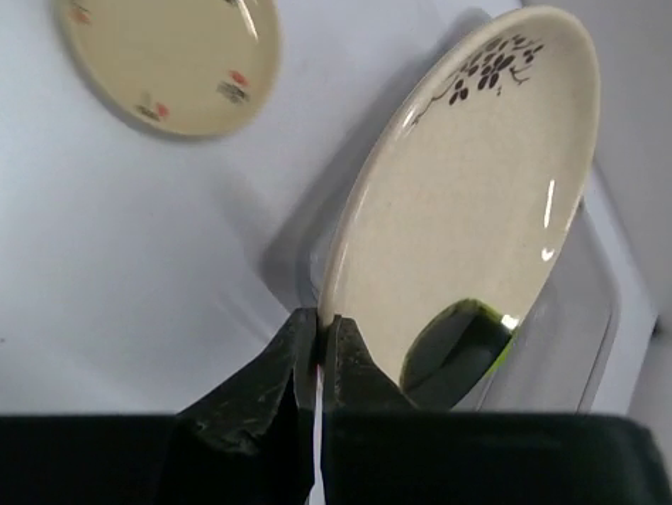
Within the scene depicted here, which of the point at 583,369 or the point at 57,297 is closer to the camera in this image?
the point at 57,297

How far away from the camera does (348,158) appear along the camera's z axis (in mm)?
475

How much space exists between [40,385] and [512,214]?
0.277 metres

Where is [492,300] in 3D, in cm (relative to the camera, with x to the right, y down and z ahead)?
(6.3, 1.9, 22.4)

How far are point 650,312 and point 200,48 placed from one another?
0.894m

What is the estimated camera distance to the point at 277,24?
411 millimetres

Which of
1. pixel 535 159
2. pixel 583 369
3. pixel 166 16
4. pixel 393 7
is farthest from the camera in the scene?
pixel 583 369

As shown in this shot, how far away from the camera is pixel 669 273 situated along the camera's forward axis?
2.915ft

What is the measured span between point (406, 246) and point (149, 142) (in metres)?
0.242

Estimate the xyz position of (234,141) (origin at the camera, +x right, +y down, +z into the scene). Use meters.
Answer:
(-0.072, -0.079, 0.401)

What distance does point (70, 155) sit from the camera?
329 millimetres

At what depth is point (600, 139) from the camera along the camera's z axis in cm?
76.2

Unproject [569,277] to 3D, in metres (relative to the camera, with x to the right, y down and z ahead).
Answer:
(0.307, 0.033, 0.724)

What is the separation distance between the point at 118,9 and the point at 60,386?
0.230 meters

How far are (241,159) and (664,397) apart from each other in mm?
886

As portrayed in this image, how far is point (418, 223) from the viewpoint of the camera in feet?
0.582

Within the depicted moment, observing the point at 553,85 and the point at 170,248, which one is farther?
the point at 170,248

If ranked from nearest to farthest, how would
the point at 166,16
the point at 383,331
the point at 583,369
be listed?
1. the point at 383,331
2. the point at 166,16
3. the point at 583,369

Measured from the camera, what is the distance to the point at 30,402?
1.042ft

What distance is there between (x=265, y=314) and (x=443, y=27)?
1.121 ft

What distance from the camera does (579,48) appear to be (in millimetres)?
178

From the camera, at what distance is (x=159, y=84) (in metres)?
0.360

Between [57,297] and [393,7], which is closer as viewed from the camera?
[57,297]
